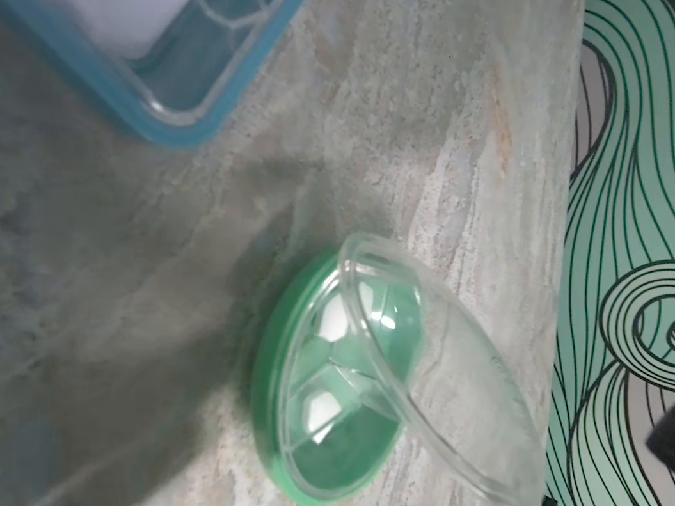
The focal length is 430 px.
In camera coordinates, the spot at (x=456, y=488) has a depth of 0.253 m.
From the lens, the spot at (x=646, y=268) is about 0.391 m away.
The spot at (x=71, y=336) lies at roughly 0.083 m from the camera.
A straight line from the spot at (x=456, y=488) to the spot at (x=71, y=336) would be 0.241 m long.
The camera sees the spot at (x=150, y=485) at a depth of 0.100 m.
